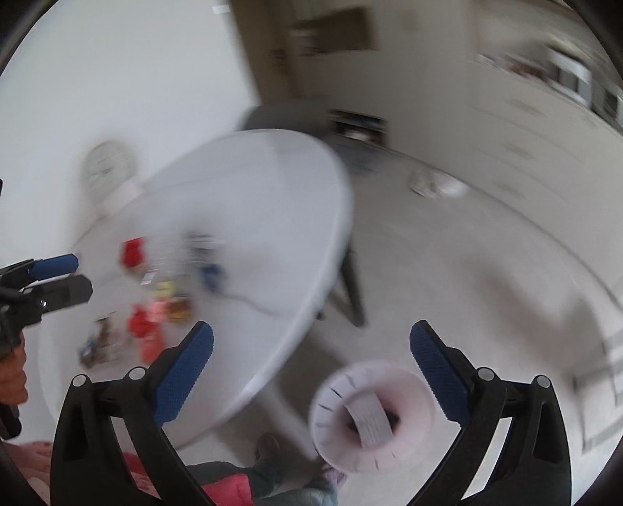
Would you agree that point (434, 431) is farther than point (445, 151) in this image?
No

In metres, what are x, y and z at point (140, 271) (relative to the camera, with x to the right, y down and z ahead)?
(-0.379, 0.032, 0.440)

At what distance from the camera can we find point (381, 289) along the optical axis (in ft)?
3.70

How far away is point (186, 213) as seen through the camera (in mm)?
543

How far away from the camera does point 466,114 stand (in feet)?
3.68

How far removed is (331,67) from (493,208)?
1.89 meters

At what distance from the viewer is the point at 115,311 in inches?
14.89

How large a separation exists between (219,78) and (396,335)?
1.38 meters

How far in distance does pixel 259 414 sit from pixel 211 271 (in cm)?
81.0

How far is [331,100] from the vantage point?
6.905 ft

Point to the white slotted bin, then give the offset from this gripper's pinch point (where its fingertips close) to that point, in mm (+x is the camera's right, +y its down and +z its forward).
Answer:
[374,413], offset (167, 373, 388)

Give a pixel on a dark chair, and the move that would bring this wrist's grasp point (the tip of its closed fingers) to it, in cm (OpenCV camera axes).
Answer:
[280, 117], offset (-12.0, -60.4, 72.7)

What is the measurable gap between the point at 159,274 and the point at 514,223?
1843mm

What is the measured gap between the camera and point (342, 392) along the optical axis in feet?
1.63

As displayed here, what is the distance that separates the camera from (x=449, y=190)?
55.53 inches

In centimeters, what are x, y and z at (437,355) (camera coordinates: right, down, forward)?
(5.1, 3.9, 8.0)

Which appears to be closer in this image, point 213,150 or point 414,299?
point 213,150

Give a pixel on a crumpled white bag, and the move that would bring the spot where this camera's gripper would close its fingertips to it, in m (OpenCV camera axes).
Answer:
[436, 185], offset (0.864, -0.525, 1.303)

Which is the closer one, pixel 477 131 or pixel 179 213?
pixel 179 213

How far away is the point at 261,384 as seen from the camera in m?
0.26

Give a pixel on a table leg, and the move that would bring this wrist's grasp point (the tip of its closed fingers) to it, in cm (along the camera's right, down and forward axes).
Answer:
(352, 288), offset (13.9, 6.8, 65.0)
